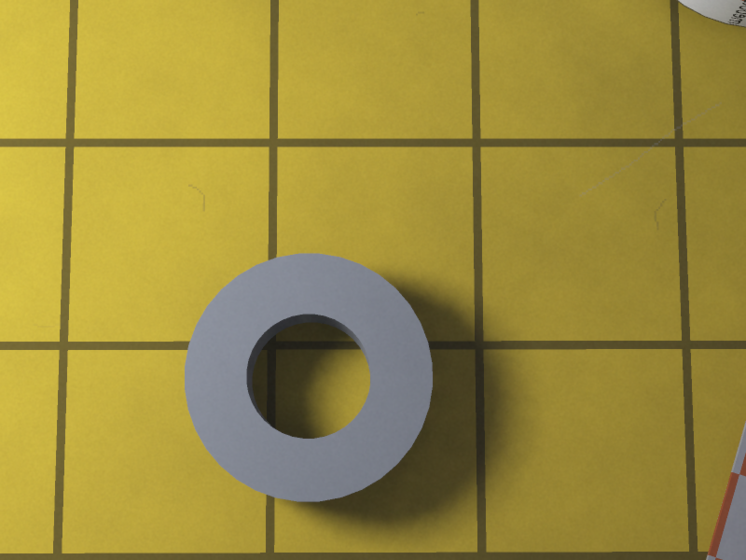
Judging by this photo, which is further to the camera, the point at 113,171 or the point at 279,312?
the point at 113,171

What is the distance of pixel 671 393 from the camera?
1.215ft

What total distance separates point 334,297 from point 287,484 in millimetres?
49

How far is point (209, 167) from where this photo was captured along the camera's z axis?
378 mm

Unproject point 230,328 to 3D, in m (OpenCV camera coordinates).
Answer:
(-0.037, 0.012, 0.353)

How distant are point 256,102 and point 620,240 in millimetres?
108

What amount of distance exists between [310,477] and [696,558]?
10.6cm

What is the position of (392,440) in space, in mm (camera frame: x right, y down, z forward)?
(5, 41, 349)

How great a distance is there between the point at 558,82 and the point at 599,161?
2.5 centimetres

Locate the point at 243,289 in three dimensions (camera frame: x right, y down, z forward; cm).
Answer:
(-3.3, 0.3, 35.4)

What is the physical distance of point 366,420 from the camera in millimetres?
350

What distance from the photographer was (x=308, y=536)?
364 mm

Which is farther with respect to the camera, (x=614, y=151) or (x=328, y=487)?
(x=614, y=151)

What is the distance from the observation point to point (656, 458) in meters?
0.37

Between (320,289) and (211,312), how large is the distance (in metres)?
0.03

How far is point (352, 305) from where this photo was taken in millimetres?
354

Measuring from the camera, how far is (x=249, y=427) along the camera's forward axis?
1.146ft

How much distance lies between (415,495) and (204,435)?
6.0 cm

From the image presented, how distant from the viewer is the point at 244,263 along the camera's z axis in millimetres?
375

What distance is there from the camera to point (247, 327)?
0.35 metres
